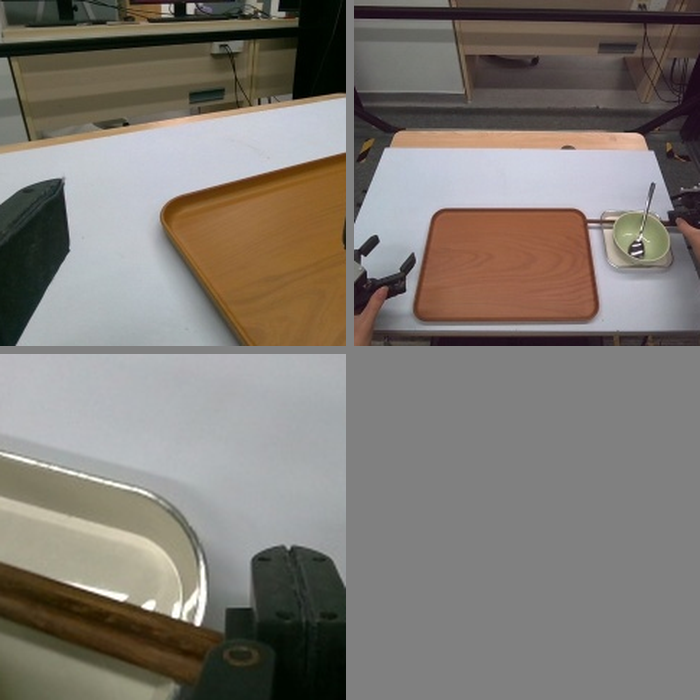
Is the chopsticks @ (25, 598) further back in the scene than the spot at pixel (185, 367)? no
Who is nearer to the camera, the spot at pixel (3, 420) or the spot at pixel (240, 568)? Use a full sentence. Of the spot at pixel (240, 568) and the spot at pixel (3, 420), the one nearer the lens is the spot at pixel (240, 568).
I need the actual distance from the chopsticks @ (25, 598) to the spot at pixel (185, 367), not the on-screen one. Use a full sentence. distance from the chopsticks @ (25, 598) to the spot at pixel (185, 367) is roughly 97 mm
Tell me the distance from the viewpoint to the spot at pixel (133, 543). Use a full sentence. The picture puts the spot at pixel (133, 543) at a depth of 141 mm.
